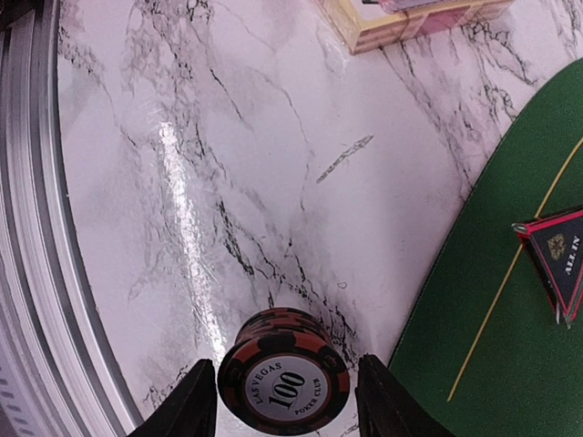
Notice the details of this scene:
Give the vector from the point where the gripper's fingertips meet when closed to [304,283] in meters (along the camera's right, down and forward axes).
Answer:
(0.007, -0.026, 0.025)

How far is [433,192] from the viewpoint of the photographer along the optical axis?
11.6 centimetres

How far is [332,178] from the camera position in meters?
0.12

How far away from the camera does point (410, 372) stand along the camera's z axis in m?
0.12

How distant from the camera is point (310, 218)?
0.12 m

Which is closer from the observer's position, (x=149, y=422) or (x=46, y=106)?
(x=149, y=422)

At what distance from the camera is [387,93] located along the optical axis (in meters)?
0.12

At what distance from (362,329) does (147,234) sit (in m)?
0.10

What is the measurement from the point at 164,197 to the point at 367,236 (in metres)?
0.08

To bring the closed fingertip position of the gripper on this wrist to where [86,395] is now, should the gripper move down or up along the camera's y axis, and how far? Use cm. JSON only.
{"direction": "down", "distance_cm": 4.4}

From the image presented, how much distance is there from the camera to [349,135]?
0.12 meters

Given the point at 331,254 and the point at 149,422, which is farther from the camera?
the point at 331,254

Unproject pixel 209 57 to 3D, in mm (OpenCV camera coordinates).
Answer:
(-31, -65, 116)

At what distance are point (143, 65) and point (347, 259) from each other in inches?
4.67

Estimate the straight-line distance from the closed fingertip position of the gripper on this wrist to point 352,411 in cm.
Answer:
5.4

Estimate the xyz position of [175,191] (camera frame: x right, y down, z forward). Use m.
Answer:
(-0.043, -0.010, 0.118)

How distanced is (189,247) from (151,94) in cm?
6.6

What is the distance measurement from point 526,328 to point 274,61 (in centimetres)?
16.9

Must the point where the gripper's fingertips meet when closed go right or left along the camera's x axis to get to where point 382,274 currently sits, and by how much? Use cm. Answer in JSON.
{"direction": "right", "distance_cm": 3.7}

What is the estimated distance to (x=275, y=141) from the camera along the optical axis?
117mm

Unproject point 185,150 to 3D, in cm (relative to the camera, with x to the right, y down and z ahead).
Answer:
(-3.9, -2.6, 11.8)

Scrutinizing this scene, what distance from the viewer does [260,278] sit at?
0.12 m

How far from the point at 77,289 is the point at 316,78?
5.54 inches

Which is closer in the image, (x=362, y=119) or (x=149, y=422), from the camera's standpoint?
(x=149, y=422)

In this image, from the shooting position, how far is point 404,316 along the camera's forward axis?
0.12m
